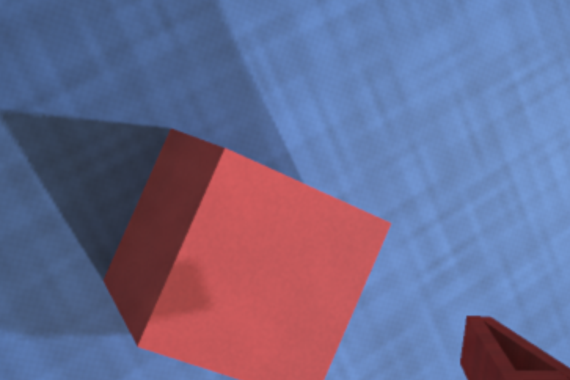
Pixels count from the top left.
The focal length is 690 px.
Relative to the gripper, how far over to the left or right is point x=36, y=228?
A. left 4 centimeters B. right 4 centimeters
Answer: A
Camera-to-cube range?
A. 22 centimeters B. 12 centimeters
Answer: B
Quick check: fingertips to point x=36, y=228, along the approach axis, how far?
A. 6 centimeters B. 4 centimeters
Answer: B
